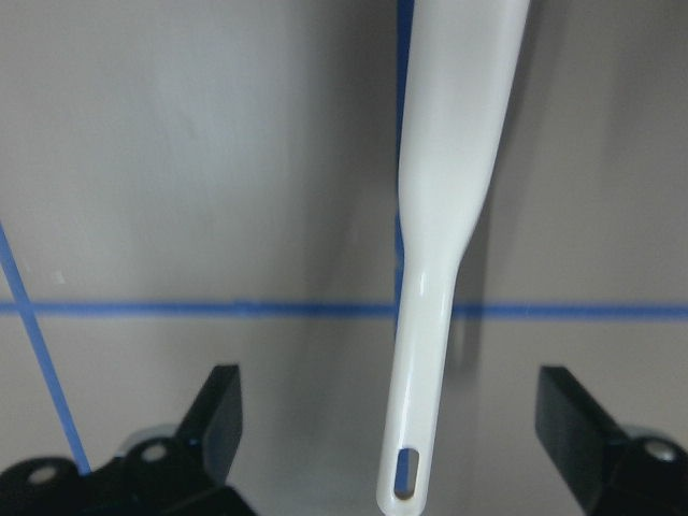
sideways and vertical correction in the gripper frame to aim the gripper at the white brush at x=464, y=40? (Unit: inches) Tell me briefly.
It's 1.1 inches right and 4.3 inches up.

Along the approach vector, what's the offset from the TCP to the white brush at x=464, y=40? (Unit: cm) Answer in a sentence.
Along where the gripper points, the separation between its tips and the white brush at x=464, y=40 is 4.1 centimetres.

